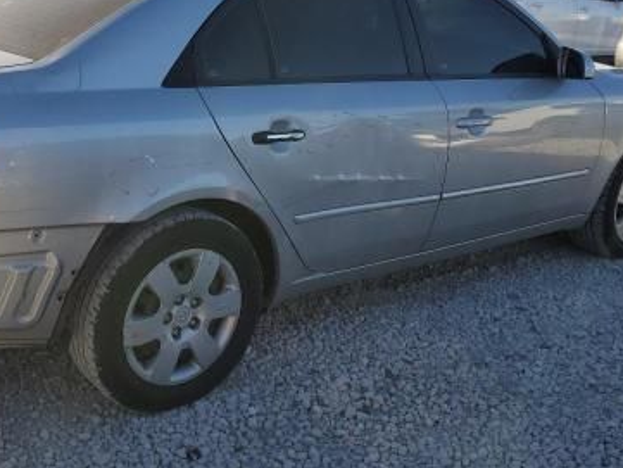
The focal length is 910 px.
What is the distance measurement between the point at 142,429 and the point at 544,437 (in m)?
1.39

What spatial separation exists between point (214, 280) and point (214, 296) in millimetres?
54

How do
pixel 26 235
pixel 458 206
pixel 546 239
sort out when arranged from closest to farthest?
pixel 26 235 < pixel 458 206 < pixel 546 239

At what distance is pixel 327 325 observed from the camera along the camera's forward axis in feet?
13.1

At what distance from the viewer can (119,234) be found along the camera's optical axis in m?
2.84

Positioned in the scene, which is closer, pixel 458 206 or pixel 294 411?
pixel 294 411

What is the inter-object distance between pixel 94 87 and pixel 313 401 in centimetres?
140

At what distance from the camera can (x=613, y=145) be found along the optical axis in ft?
15.8

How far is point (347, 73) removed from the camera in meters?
3.49

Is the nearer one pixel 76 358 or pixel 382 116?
pixel 76 358

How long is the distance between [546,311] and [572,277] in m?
0.55

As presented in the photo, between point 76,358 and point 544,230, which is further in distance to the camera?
point 544,230

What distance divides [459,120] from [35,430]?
2.09 m

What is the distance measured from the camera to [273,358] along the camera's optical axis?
3.65 meters

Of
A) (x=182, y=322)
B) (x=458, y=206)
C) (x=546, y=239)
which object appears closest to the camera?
(x=182, y=322)

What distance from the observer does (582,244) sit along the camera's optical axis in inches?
203

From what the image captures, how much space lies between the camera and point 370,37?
3.62 metres

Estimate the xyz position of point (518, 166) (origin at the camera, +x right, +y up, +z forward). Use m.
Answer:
(0.94, 0.31, 4.24)

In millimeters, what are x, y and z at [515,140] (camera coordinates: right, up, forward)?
(909, 421, 4166)

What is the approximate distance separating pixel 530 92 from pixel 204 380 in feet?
6.81

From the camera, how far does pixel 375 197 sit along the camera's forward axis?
3.60 metres

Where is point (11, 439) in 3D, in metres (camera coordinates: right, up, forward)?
(-0.97, -0.66, 2.92)

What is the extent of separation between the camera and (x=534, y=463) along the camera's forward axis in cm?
314
